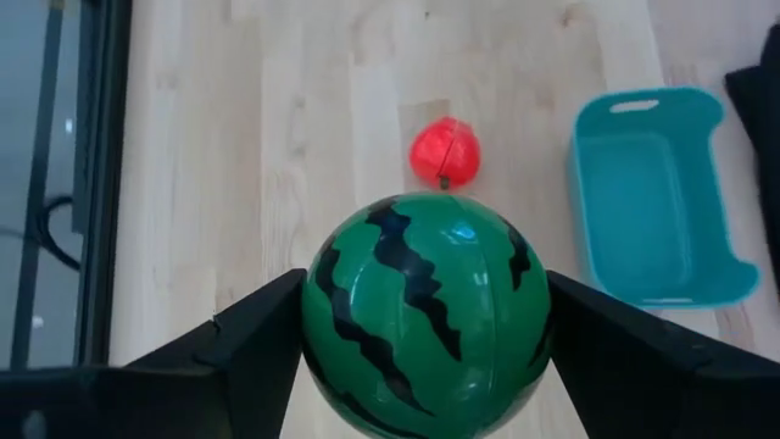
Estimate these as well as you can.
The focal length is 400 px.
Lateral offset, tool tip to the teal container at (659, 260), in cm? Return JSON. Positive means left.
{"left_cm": -20.6}

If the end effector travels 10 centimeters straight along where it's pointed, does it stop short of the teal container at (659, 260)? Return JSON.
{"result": true}

